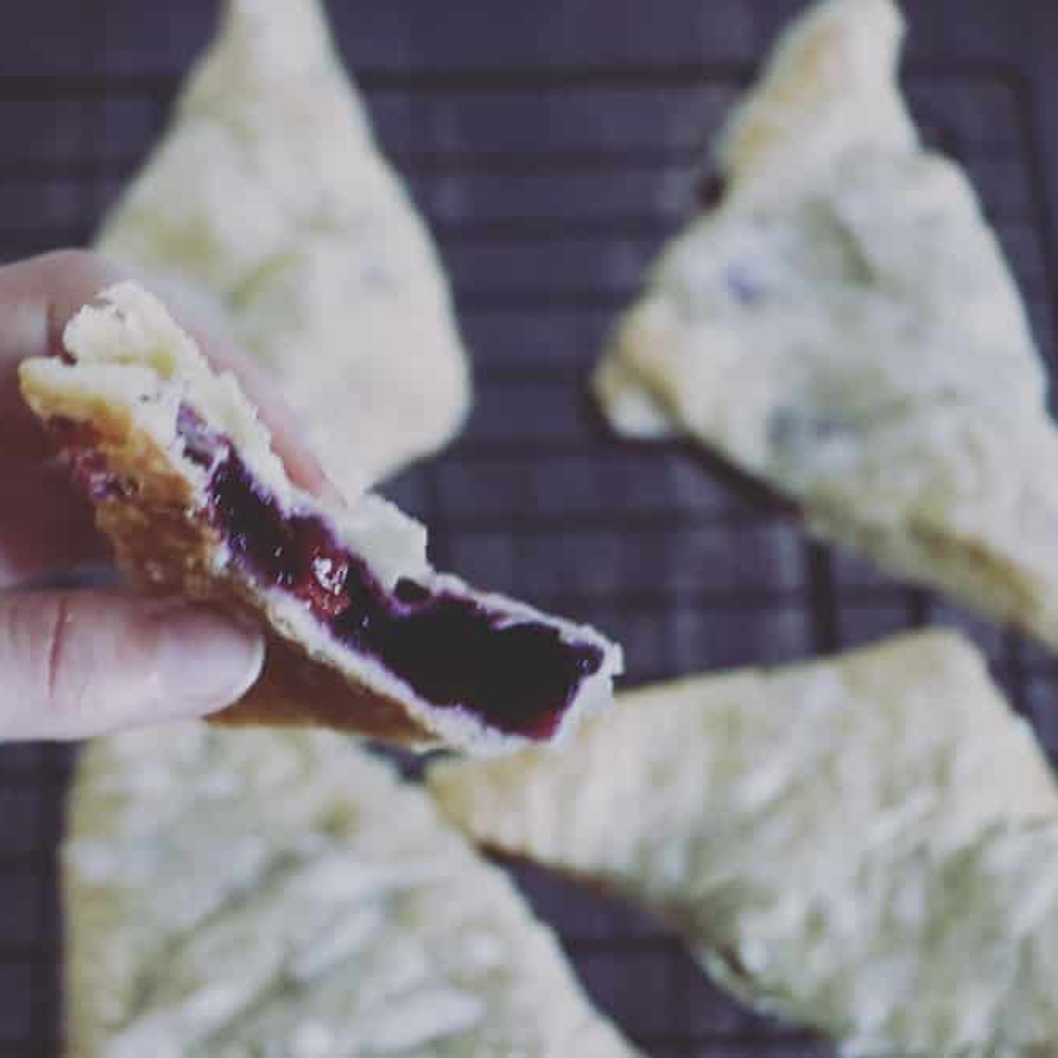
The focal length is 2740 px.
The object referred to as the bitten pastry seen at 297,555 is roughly 9cm long.
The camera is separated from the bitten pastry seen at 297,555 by 38cm.
